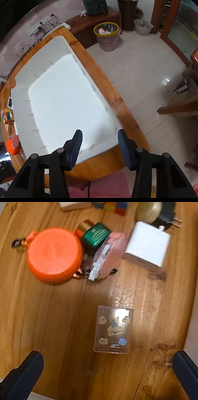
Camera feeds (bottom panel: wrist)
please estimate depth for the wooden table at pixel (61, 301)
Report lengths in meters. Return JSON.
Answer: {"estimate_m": 0.221}
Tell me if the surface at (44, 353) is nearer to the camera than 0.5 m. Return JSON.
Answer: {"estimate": true}
